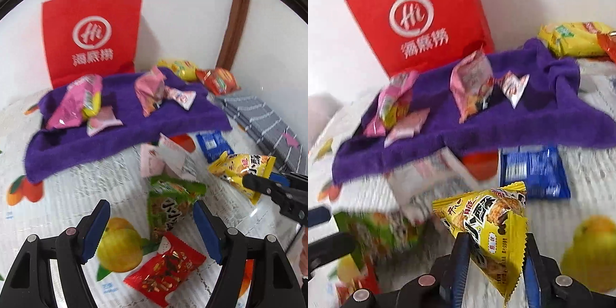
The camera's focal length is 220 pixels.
the yellow snack packet at pixel (491, 236) observed depth (meters): 0.095
farther target (the red bag at pixel (419, 9), the fruit-print tablecloth at pixel (597, 190)): red bag
the yellow snack packet at pixel (491, 236) ↔ the red bag at pixel (419, 9) distance (meters): 0.393
depth reading for the spot at (363, 189) (meters): 0.284
depth margin the spot at (482, 124) over the spot at (576, 278) (meters): 0.103
the spot at (328, 96) observed depth (meters): 0.619
the spot at (482, 124) ↔ the fruit-print tablecloth at pixel (597, 190) distance (meters): 0.130
depth of the spot at (507, 275) (meters): 0.092
